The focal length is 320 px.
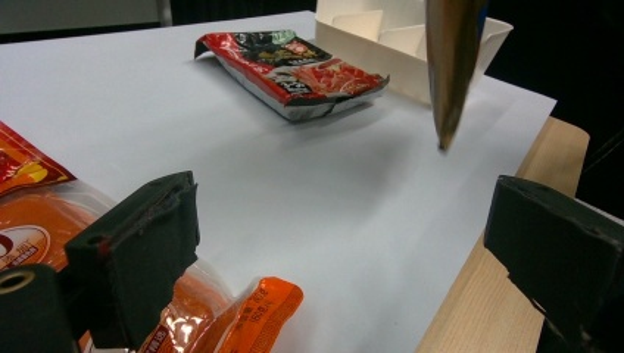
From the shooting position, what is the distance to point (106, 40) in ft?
1.34

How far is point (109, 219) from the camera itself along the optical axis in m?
0.07

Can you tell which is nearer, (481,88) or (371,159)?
(371,159)

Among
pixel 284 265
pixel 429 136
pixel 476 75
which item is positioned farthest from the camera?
pixel 476 75

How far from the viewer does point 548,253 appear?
0.230ft

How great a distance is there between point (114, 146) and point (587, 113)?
0.63 metres

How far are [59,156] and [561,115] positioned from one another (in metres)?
0.66

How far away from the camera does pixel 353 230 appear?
0.22 m

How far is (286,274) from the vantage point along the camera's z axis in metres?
0.18

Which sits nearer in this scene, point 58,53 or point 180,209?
point 180,209

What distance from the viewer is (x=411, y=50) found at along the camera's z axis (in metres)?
0.47

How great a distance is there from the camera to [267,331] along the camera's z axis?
136mm

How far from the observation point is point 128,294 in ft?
0.20

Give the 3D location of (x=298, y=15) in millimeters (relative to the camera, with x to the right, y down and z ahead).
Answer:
(-29, -330, 649)

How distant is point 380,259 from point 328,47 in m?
0.34

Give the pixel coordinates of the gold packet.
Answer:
[449,66]

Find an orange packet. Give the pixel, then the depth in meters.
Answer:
[250, 315], 0.141 meters

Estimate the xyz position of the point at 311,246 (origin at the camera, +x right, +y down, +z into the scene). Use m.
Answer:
(-0.001, 0.044, 0.203)

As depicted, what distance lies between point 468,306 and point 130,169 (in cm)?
25.2
